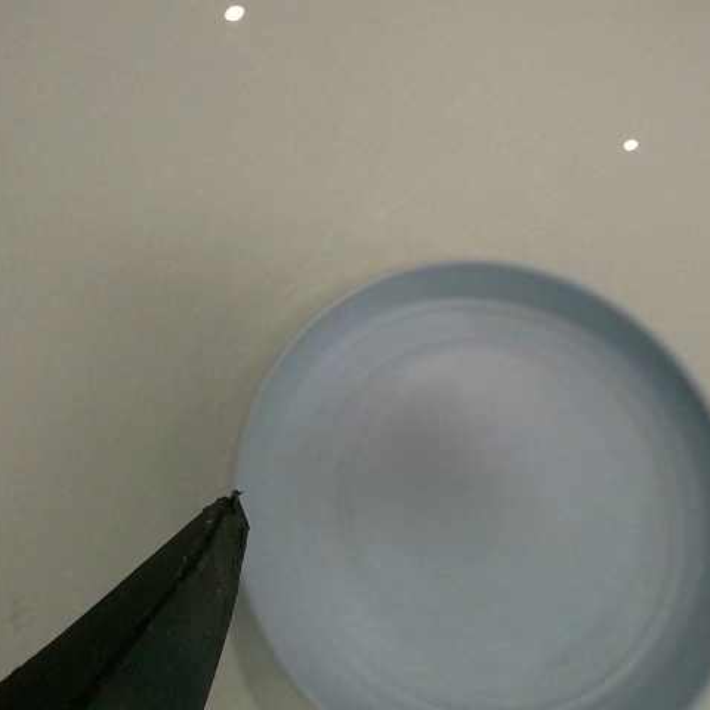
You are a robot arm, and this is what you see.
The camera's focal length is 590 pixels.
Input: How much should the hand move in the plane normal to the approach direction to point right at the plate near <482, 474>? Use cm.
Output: 1.9 cm right and 9.4 cm down
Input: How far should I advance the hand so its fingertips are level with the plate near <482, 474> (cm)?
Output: 11.3 cm
